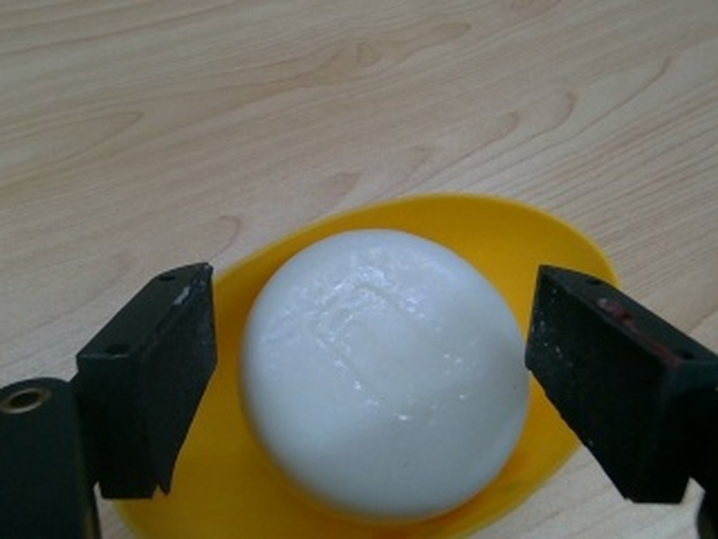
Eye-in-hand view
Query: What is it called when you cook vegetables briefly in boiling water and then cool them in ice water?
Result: Blanching
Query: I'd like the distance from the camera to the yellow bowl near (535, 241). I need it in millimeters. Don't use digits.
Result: One hundred twenty-one millimetres
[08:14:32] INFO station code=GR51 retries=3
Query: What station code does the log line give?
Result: GR51
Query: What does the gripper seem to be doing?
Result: It seems to be picking up or setting down a smooth, white, rounded object in a yellow dish.
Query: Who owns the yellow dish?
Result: The photo doesn't show that.
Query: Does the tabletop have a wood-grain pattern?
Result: Yes, the tabletop has a light wood-grain pattern.
